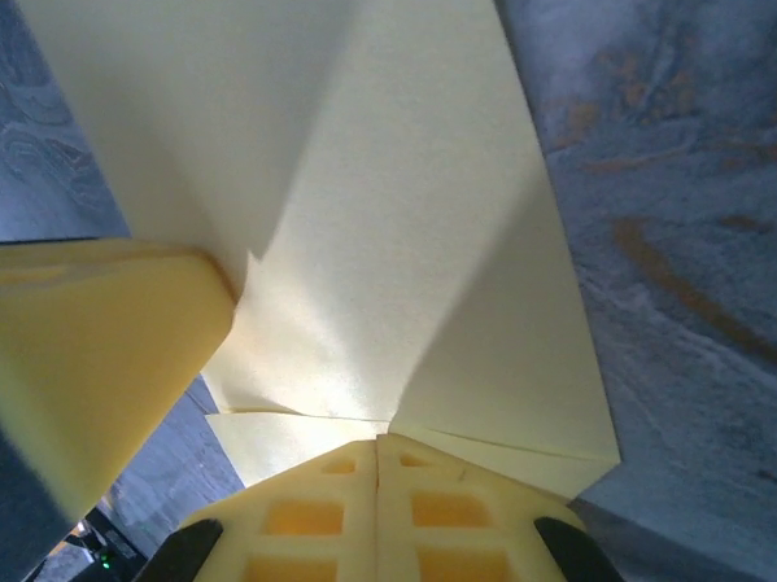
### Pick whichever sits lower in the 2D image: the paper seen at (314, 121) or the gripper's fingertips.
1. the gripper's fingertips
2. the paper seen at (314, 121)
1.

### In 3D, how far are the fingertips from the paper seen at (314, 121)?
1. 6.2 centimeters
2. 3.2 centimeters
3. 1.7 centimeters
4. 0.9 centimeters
1.

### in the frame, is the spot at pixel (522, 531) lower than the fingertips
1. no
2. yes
2.

